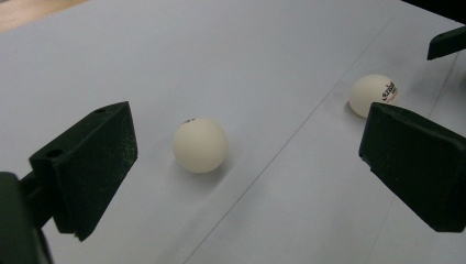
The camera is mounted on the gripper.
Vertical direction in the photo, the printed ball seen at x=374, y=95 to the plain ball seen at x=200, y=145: down.
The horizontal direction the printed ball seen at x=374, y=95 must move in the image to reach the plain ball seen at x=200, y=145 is left.
